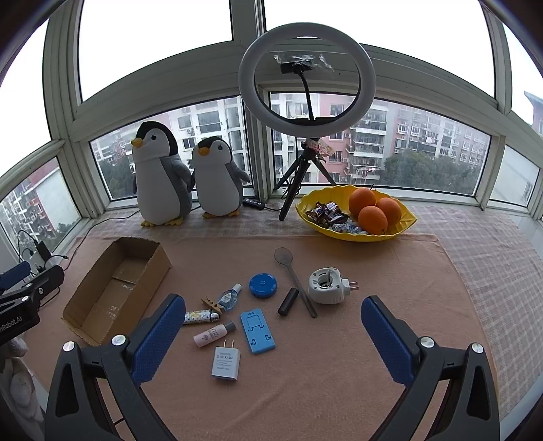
farther one between the spot at pixel 155,325 and the spot at pixel 231,398: The spot at pixel 231,398.
estimated depth of the spot at pixel 111,234: 557mm.
the spot at pixel 389,362 distance from viewpoint: 70mm.
farther object (the spot at pixel 276,377 | the spot at pixel 254,222): The spot at pixel 254,222.
viewer distance to the spot at pixel 122,166: 613mm.
measured distance the spot at pixel 122,166 to the spot at pixel 231,398: 807mm.
